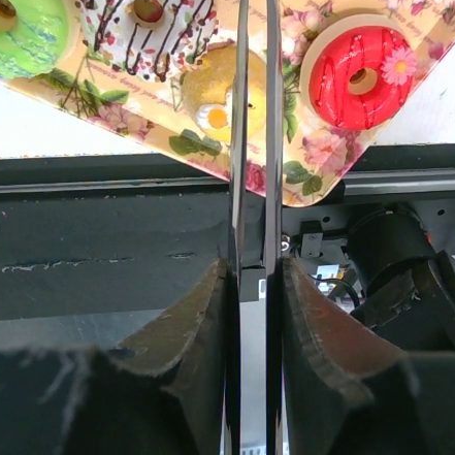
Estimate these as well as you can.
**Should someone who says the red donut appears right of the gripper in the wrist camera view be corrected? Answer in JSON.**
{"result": "no"}

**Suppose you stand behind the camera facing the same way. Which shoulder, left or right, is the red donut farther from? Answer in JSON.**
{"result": "left"}

